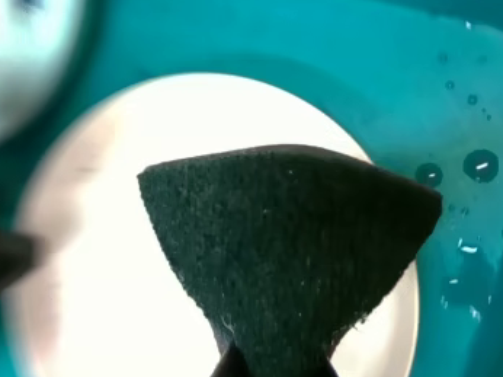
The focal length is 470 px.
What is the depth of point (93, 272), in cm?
22.5
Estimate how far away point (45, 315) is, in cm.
22.9
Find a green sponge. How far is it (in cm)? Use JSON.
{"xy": [295, 227], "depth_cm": 8.0}
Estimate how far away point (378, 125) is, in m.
0.198
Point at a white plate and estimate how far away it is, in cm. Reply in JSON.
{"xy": [111, 329], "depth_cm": 22.1}
